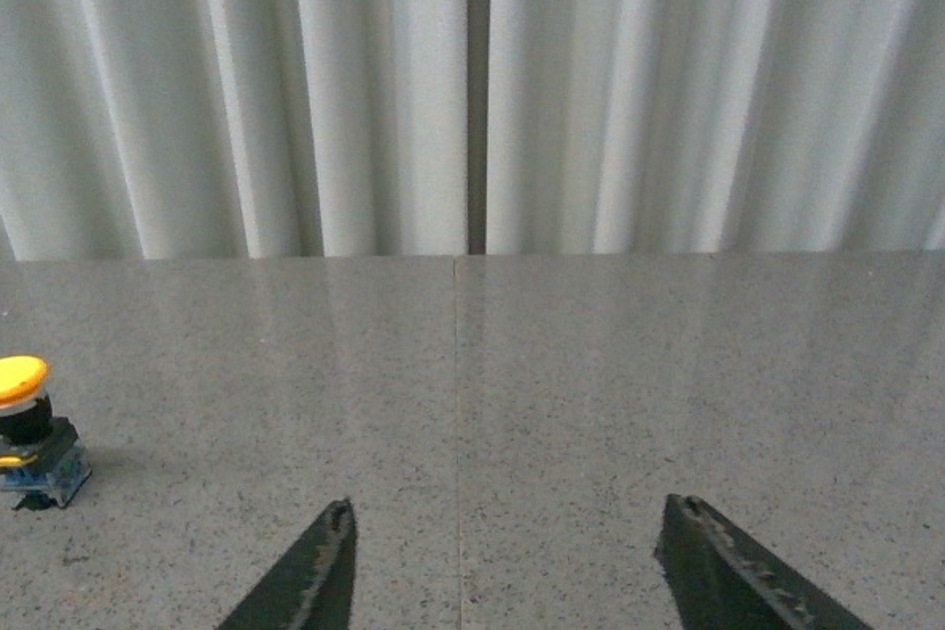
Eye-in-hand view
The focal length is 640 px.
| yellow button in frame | Yes. |
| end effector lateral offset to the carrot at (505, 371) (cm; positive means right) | Not found. |
